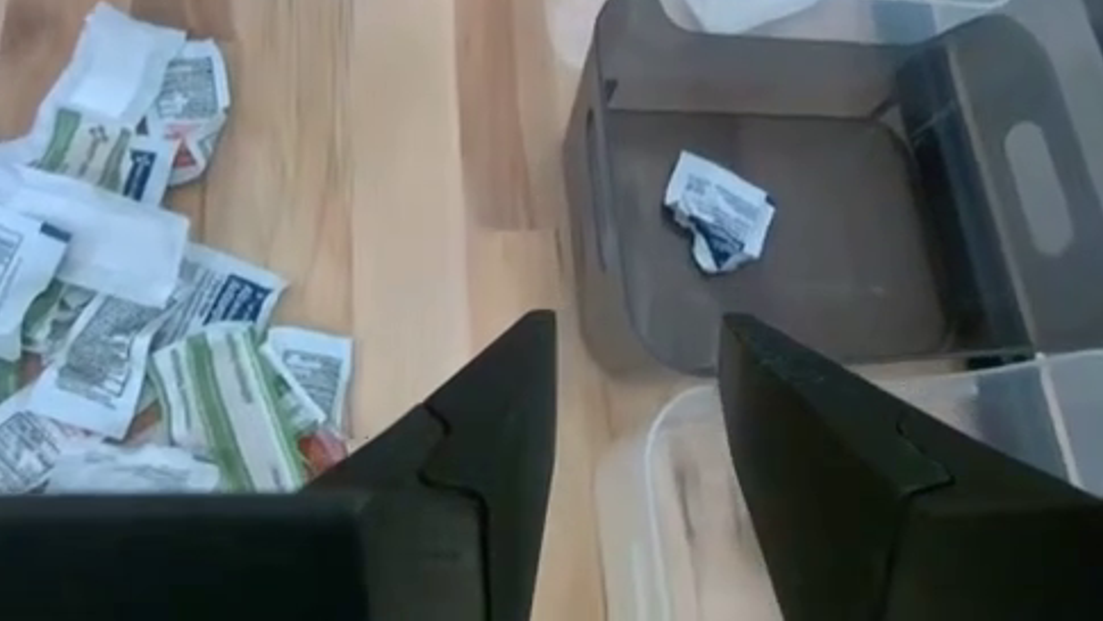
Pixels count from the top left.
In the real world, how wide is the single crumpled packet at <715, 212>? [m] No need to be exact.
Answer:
0.05 m.
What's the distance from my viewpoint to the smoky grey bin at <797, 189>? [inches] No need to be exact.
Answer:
13 in.
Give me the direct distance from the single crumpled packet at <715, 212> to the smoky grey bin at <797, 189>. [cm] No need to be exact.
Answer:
5 cm.
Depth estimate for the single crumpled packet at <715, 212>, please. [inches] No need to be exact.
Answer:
12 in.
